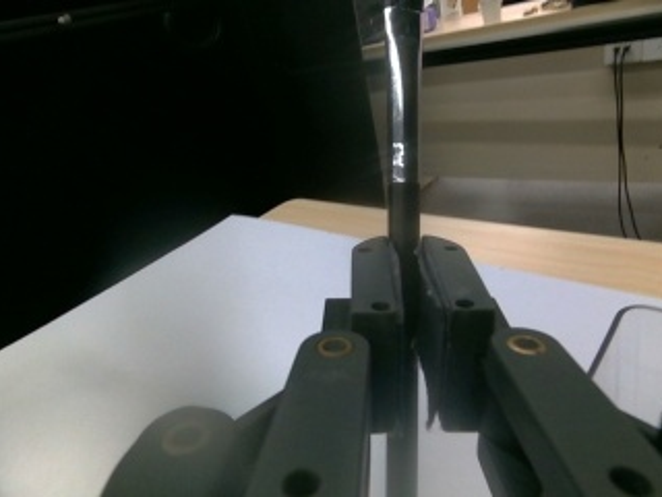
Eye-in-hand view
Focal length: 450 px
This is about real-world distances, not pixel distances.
Can you estimate how far the point at (367, 56) is from the point at (658, 73)?
75.1 cm.
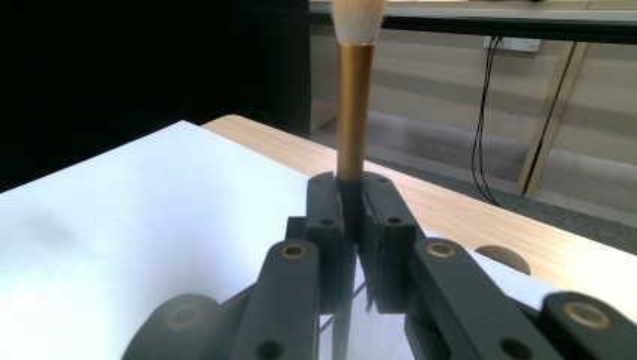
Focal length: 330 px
Can you estimate how far the point at (125, 65) is from the point at (391, 195)?
129.7 cm.
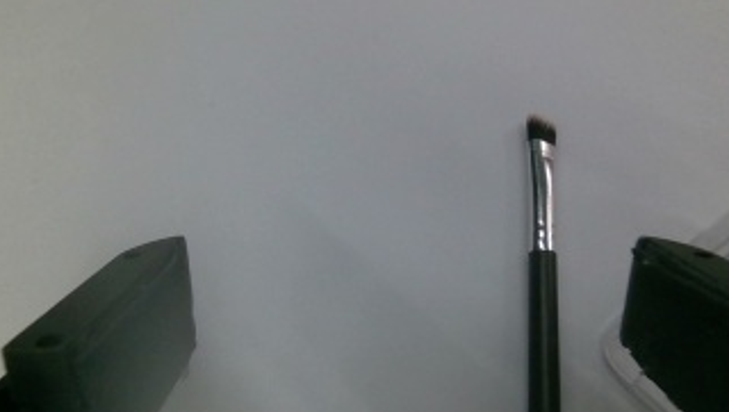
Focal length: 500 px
Can you estimate how far the point at (454, 64) is from the point at (272, 105)?
6.8 cm.
